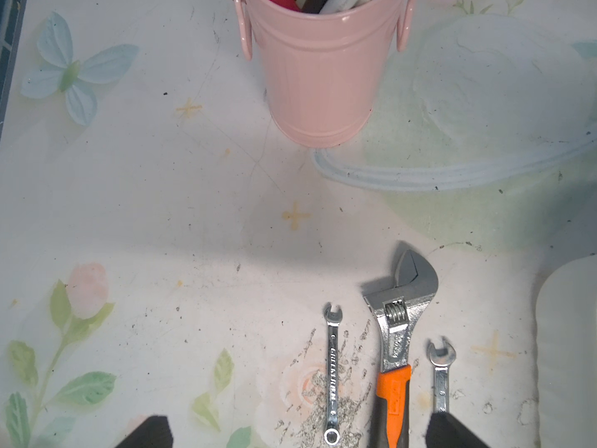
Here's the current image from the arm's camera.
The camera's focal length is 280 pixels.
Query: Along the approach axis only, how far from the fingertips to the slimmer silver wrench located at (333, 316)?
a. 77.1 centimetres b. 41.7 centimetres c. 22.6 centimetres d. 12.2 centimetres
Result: d
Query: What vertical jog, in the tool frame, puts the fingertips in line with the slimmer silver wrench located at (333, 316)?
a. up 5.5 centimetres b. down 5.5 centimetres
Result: b
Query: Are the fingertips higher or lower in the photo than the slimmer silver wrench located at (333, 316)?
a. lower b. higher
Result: a
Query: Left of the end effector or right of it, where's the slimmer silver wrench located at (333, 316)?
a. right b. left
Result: a
